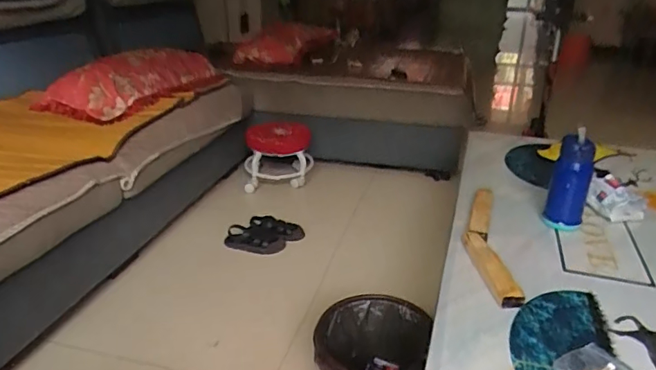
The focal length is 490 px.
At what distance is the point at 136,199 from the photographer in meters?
1.710

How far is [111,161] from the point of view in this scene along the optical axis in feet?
4.676

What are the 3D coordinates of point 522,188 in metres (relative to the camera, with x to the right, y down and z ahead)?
(0.545, 0.011, 1.362)

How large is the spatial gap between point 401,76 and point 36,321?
5.678 ft

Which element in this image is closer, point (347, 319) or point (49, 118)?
point (347, 319)

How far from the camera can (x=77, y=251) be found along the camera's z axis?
136.4 centimetres

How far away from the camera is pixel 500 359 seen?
2.396 feet

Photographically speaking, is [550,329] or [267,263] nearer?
[550,329]

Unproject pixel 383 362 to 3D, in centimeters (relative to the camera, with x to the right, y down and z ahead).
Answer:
(12.7, 40.4, 110.9)

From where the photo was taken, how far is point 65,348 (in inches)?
51.05

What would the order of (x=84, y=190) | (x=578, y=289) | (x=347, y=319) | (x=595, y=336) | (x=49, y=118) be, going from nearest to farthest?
(x=595, y=336) → (x=578, y=289) → (x=347, y=319) → (x=84, y=190) → (x=49, y=118)

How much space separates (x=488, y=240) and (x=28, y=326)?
121.7cm

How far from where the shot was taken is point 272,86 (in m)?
2.361

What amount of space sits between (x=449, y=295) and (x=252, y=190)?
1401 millimetres

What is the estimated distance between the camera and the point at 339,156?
7.782 ft

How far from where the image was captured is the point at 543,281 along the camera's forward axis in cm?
91.6

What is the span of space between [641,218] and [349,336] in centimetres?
73.5

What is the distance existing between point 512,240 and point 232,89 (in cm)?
138.7

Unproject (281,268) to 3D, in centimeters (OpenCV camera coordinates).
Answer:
(-16.5, 29.8, 173.6)

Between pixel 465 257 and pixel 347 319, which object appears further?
pixel 347 319

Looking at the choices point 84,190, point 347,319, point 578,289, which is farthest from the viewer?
point 84,190

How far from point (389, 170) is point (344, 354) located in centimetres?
142.0

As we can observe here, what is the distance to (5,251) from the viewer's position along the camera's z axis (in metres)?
1.076
